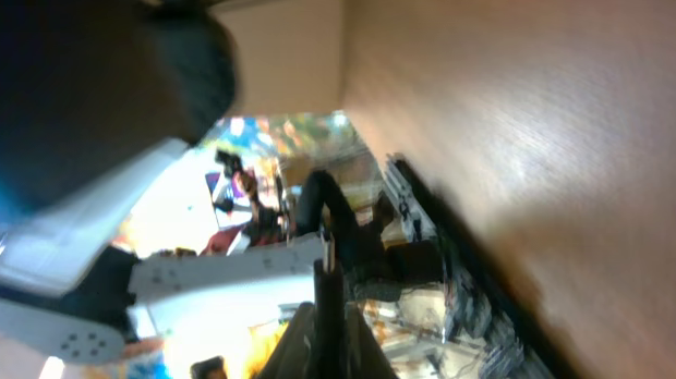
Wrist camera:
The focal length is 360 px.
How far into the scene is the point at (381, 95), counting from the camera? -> About 62.8 centimeters.
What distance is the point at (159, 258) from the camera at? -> About 35.4 centimeters.
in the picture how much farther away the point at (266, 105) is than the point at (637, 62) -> About 63.4 centimeters.
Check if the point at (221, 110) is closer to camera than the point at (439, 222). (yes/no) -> Yes.
